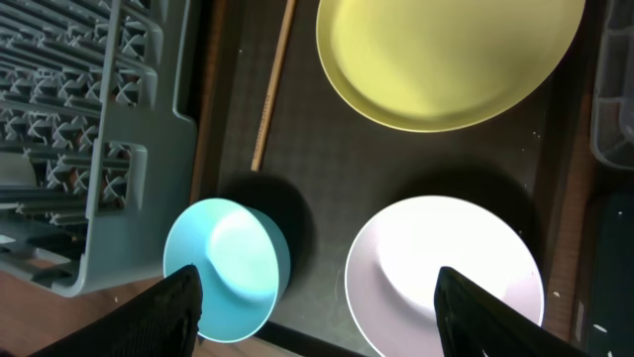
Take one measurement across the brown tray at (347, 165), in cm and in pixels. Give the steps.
Actual size ≈ 32.2 cm
Edges: (193, 178), (566, 178)
Size in the image = 566 − 193 = 373 px
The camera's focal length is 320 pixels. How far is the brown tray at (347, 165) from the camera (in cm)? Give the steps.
Distance = focal length × actual size ÷ size in the image = 320 × 32.2 ÷ 373 = 27.6 cm
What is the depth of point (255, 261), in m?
0.30
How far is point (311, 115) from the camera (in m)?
0.29
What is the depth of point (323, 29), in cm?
27.5
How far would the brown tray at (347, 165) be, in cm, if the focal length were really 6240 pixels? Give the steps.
Distance = focal length × actual size ÷ size in the image = 6240 × 32.2 ÷ 373 = 538.7 cm
